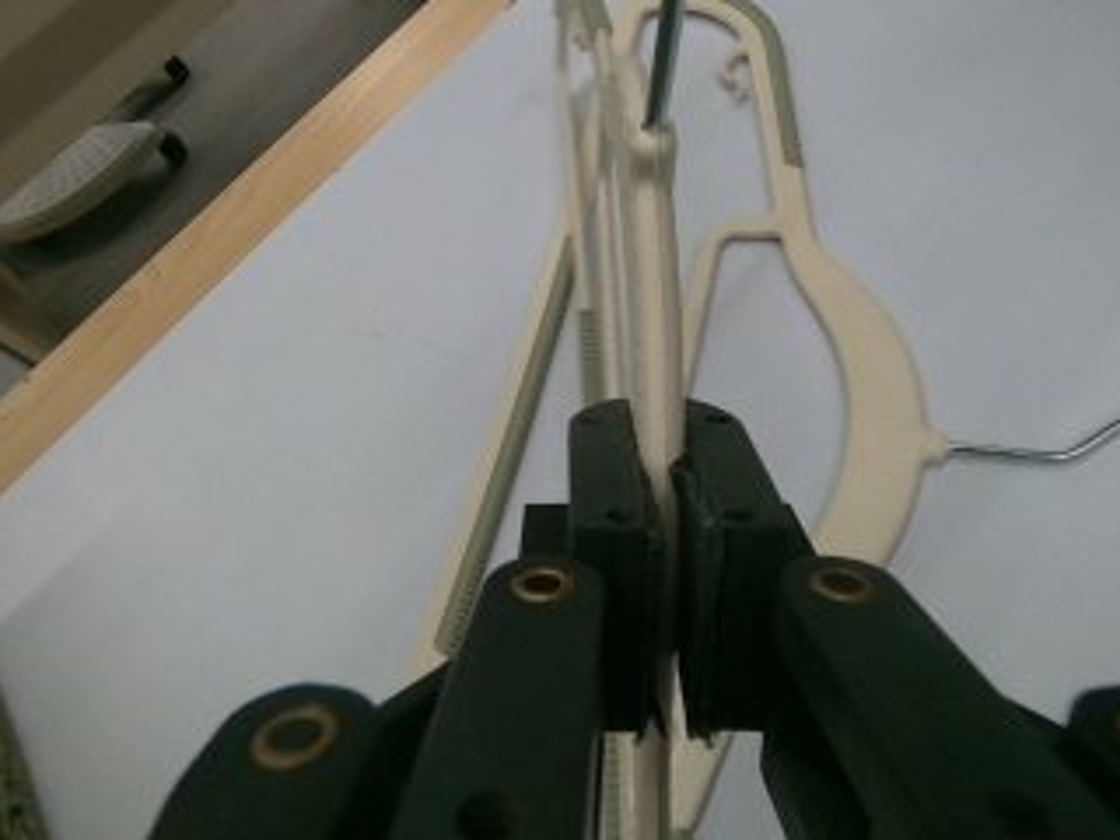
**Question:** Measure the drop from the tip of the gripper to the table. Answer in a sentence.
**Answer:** To bring its tips level with the table, the hand must descend 9.2 centimeters.

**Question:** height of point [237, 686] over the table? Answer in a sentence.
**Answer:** Point [237, 686] is 0.0 centimeters above the table.

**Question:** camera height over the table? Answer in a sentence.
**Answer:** The camera is 19.1 centimeters above the table.

